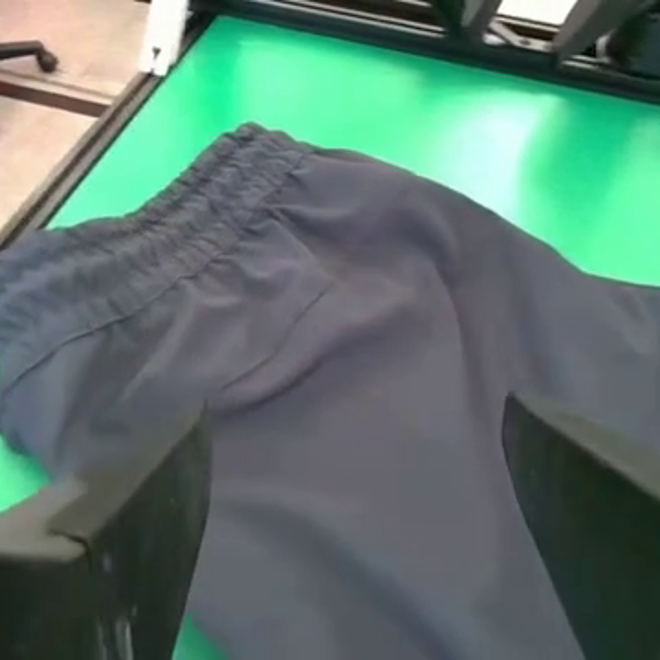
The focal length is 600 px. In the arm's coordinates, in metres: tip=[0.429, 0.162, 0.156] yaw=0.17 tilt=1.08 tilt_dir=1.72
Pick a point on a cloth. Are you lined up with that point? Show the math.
Cloth: pixel (413, 367)
Going straight down, the gripper lands at: (309, 614)
Offset right in the image ≈ 0.049 m
Offset up in the image ≈ 0.109 m
Image right, in the arm's axes = (cos(yaw), sin(yaw)) = (cos(0.17), sin(0.17)) = (0.986, 0.169)
Image up, in the arm's axes = (-sin(yaw), cos(yaw)) = (-0.169, 0.986)
Move = offset right × image right + offset up × image up = 0.049 × (0.986, 0.169) + 0.109 × (-0.169, 0.986) = (0.030, 0.116) m
Target = tip + move = (0.429, 0.162) + (0.030, 0.116) = (0.459, 0.278) m
Length of the move = √(0.030² + 0.116²) = 0.120 m
Lined up (within 0.02 m)? 0.120 ≥ 0.02, so no
